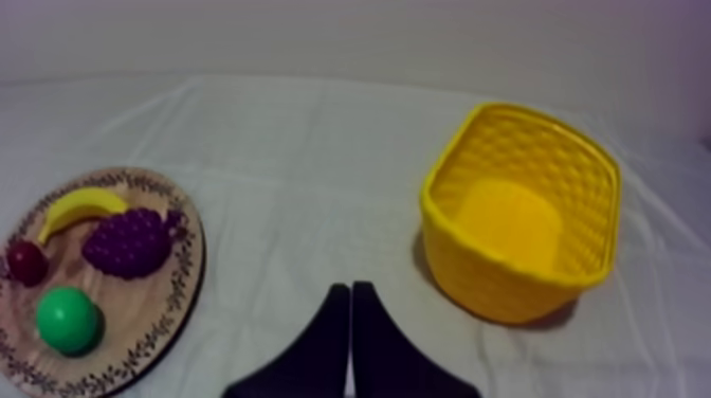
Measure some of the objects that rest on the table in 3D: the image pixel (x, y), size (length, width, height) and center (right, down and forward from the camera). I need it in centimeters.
- yellow basket: [521, 210], [21.1, 17.7, 10.3], [16.4, 1.4, 38.5] cm

